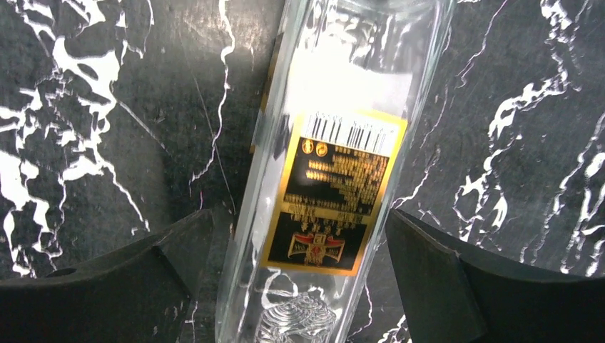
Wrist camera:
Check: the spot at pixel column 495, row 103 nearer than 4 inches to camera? no
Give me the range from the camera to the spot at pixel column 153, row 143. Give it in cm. The depth is 16.4 centimetres.
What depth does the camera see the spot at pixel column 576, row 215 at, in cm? That's 25.8 centimetres.
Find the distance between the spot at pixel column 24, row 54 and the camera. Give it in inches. Looks like 5.5 inches.
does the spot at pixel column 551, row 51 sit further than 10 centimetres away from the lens yes
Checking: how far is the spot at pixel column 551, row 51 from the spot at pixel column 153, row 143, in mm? About 255 millimetres apart.
